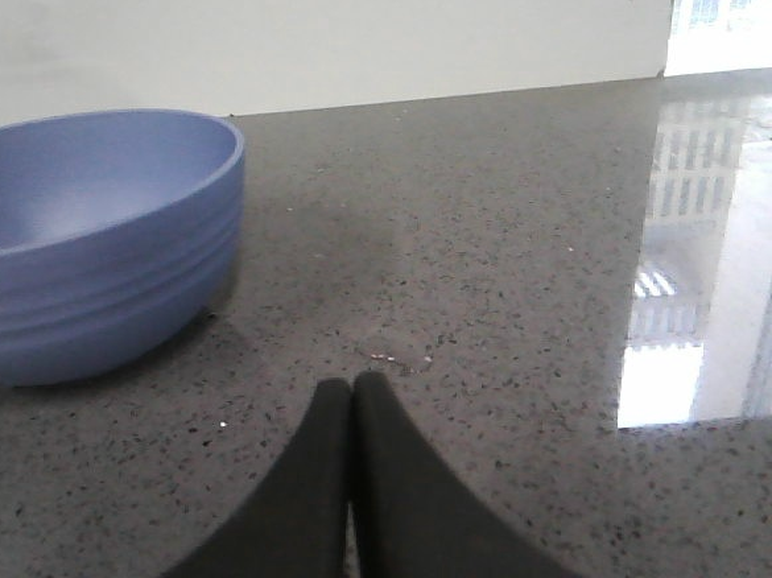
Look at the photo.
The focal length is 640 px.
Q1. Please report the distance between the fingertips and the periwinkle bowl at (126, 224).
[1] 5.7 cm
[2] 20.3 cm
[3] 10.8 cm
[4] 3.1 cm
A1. 3

